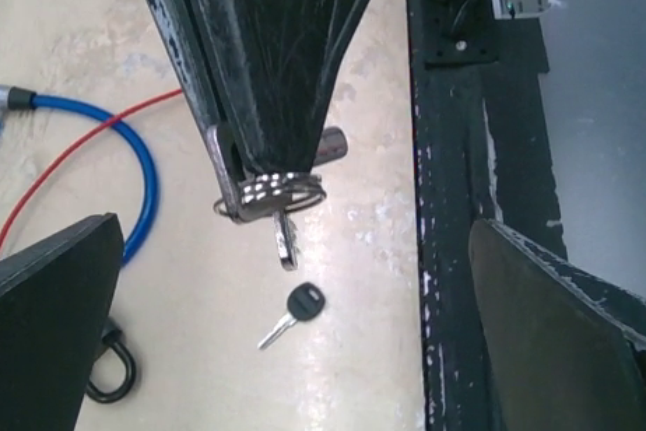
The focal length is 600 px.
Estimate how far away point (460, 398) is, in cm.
42.5
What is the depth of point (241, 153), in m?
0.107
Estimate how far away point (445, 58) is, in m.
0.565
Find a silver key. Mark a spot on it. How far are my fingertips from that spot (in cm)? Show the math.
Where the fingertips would meet: pixel (292, 233), depth ≈ 14.8 cm
Silver key: pixel (305, 300), depth ≈ 47.0 cm
Forward = object depth - fingertip depth = 47.0 - 14.8 = 32.2 cm
Right of the fingertips ≈ -0.8 cm
Down from the fingertips ≈ 10.5 cm
Straight-line distance = √(forward² + right² + down²) = √(32.2² + (-0.8)² + 10.5²) = 33.9 cm
